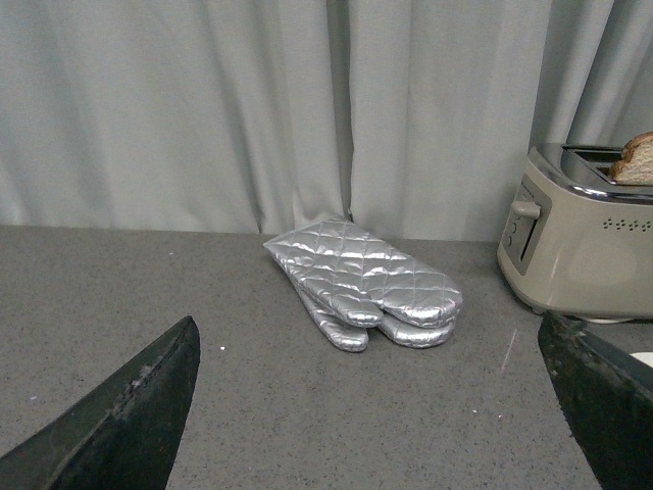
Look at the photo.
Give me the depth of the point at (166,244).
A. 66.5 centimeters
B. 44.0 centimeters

A

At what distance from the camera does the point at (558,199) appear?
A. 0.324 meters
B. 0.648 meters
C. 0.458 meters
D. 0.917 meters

C

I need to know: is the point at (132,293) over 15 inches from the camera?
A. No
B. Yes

B

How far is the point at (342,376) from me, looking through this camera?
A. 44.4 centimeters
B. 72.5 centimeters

A

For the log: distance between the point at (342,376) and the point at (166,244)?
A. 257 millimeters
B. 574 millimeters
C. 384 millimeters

C

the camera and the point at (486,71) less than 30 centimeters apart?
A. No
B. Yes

A

